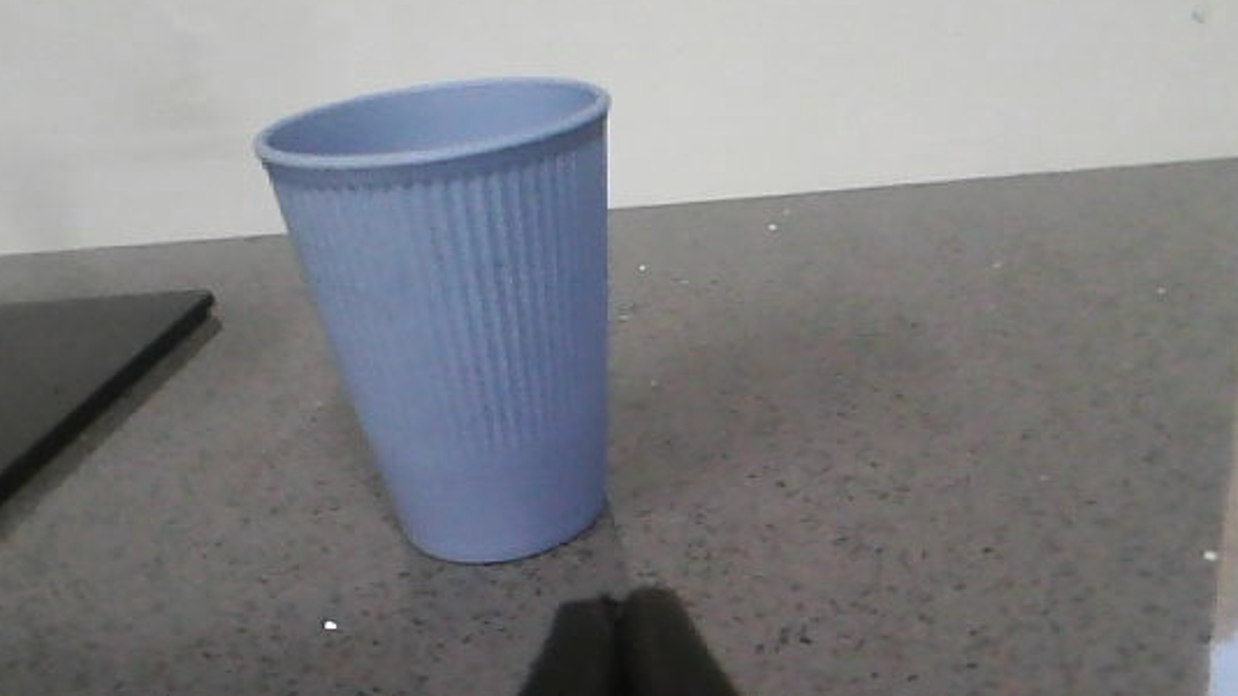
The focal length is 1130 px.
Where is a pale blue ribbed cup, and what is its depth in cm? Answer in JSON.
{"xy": [446, 207], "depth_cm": 23.3}
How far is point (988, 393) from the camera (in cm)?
34.0
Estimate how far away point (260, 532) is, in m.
0.311
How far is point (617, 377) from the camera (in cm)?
38.1
